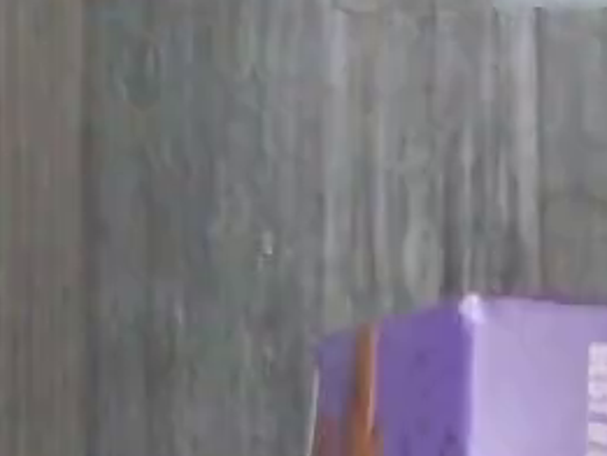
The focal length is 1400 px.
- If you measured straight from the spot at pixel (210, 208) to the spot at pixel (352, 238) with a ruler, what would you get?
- Around 5.0 centimeters
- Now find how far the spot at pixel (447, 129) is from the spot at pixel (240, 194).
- Around 7.4 centimeters
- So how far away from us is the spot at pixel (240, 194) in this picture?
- Around 48.5 centimeters
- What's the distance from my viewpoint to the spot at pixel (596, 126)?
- Around 48.7 centimeters
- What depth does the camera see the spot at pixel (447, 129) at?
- Around 48.8 centimeters
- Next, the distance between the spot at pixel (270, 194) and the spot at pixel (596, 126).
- Around 11.3 centimeters
